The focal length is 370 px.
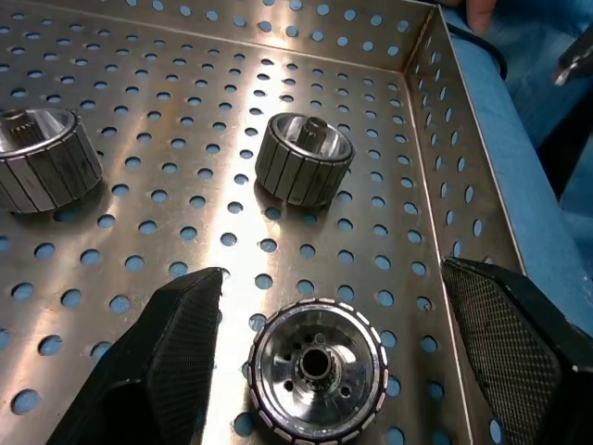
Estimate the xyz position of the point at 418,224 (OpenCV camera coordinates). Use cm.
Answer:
(5.4, 0.0, 16.1)

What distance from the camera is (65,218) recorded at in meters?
0.133

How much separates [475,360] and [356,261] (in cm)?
6.2

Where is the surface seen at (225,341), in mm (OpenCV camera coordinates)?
(-23, 38, 117)

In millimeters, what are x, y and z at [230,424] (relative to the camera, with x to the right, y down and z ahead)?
(-19, 57, 104)

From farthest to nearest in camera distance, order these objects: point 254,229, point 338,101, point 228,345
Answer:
1. point 338,101
2. point 254,229
3. point 228,345

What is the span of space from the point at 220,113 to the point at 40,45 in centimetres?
10.1

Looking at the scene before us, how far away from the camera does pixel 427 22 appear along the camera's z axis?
20.8 cm

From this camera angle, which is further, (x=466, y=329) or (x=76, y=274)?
(x=76, y=274)

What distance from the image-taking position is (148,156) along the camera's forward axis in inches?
6.10

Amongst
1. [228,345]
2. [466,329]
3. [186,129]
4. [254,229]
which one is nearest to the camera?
[466,329]

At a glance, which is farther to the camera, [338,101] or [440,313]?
[338,101]

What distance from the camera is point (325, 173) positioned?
0.140 m

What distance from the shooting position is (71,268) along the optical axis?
0.400 ft

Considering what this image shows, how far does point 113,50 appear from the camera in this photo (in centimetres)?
19.2

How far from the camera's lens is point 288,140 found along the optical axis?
5.84 inches

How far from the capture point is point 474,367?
3.42 inches

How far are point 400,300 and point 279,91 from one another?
0.128 meters

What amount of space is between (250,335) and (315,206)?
0.062 m

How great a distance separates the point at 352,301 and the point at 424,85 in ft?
0.443

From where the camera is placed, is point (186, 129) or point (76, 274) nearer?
point (76, 274)

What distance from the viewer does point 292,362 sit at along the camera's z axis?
104 mm

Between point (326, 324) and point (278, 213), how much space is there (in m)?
0.057
